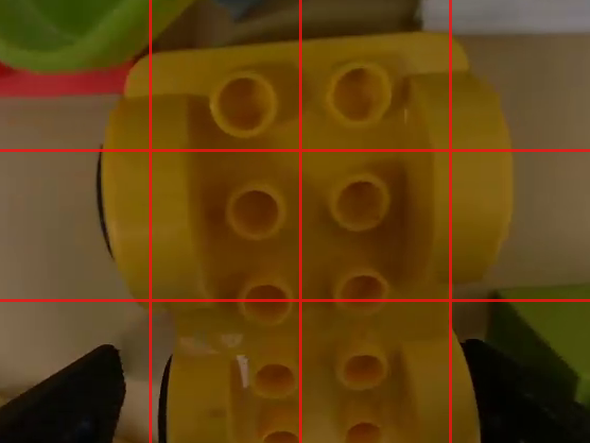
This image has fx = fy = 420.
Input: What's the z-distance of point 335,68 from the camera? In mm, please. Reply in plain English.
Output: Point 335,68 sits 60 mm from the camera.
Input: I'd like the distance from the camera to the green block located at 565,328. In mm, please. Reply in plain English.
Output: From the lens, the green block located at 565,328 is about 82 mm away.
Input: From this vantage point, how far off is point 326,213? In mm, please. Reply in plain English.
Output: Point 326,213 appears at a camera distance of 64 mm.
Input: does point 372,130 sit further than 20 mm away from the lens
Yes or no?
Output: yes
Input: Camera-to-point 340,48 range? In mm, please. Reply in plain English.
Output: Seen from the camera, point 340,48 lies at a depth of 61 mm.
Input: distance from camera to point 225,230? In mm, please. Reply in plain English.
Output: In this image, the depth of point 225,230 is roughly 63 mm.
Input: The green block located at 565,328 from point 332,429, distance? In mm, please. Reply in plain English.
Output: From the green block located at 565,328 to point 332,429 it is 50 mm.
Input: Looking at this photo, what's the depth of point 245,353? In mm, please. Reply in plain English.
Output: The depth at point 245,353 is 72 mm.
